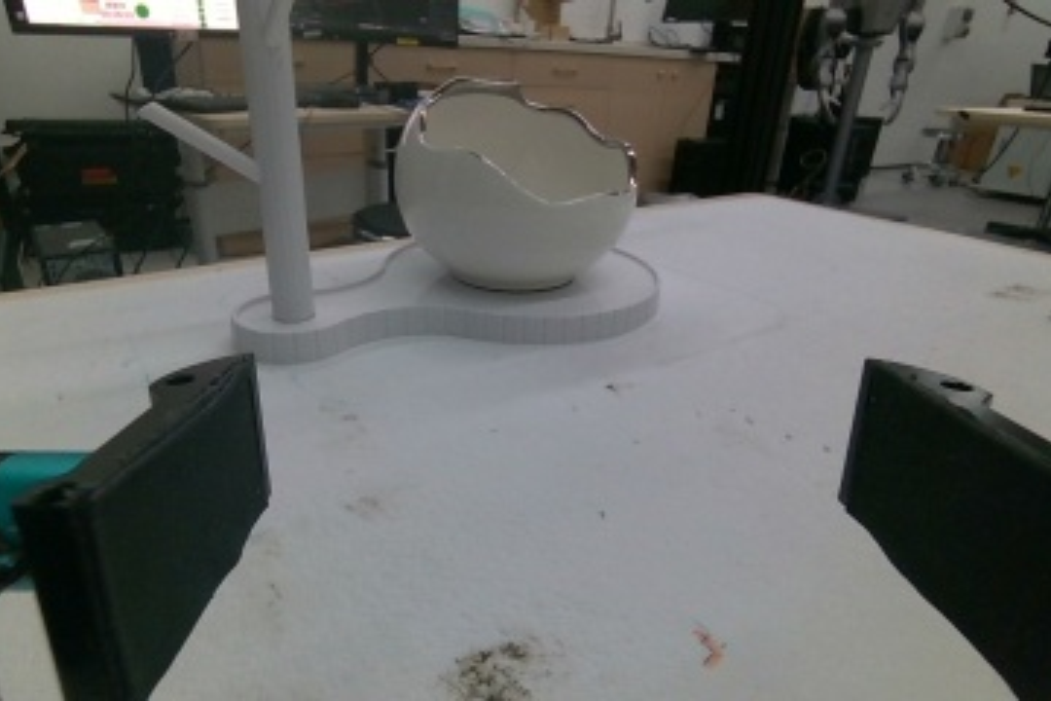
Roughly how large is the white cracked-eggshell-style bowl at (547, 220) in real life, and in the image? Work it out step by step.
True span ≈ 12.6 cm
Opposite edges: (400, 137), (614, 244)
Apparent span = sqrt((614 - 400)^2 + (244 - 137)^2) = 239 px
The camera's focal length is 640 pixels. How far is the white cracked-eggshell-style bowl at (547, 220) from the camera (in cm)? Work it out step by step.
Depth = focal length * true span / apparent span = 640 * 12.6 / 239 = 33.7 cm
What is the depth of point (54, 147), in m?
2.169
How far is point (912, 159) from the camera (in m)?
3.978
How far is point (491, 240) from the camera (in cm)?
31.7
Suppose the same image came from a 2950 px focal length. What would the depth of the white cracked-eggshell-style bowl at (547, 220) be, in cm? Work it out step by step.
Depth = focal length * true span / apparent span = 2950 * 12.6 / 239 = 155.5 cm
